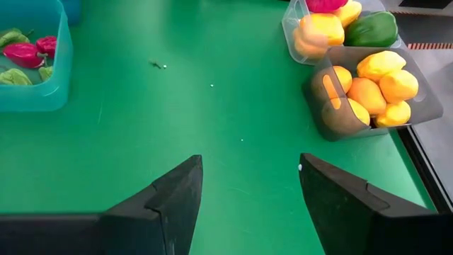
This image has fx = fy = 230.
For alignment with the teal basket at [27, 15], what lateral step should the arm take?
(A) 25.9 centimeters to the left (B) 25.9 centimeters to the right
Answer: A
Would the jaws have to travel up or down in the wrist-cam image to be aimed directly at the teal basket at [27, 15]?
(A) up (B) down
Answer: A
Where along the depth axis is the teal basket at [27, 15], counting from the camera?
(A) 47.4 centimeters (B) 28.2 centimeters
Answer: B
